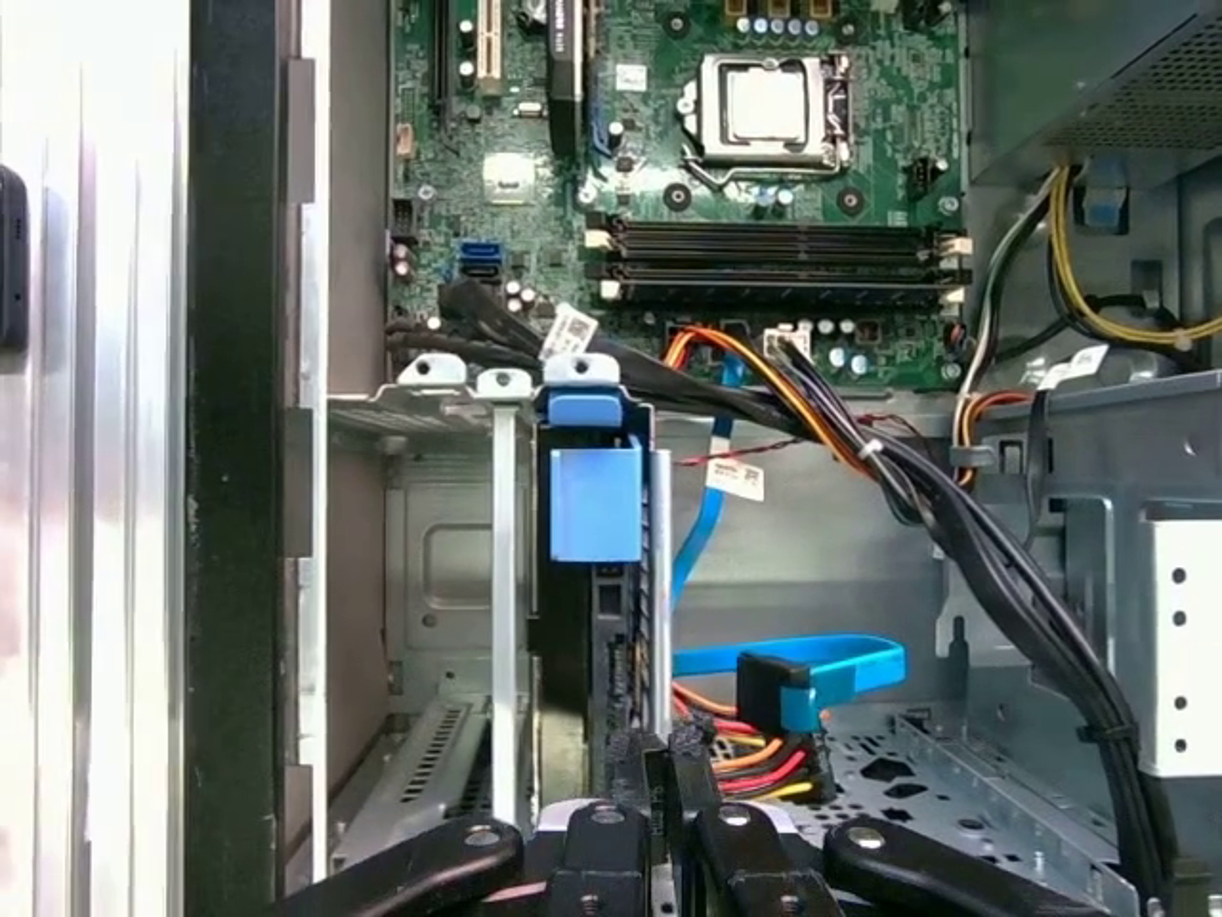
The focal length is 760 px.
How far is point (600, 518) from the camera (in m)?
0.17
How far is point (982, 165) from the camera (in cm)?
32.6
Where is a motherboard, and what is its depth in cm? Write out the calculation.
Position in the image: (739, 167)
Edges: (394, 194), (961, 194)
Apparent size = 961 − 394 = 567 px
Actual size ≈ 24.2 cm
Distance from the camera = focal length × actual size / apparent size = 760 × 24.2 / 567 = 32.4 cm
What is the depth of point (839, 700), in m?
0.20
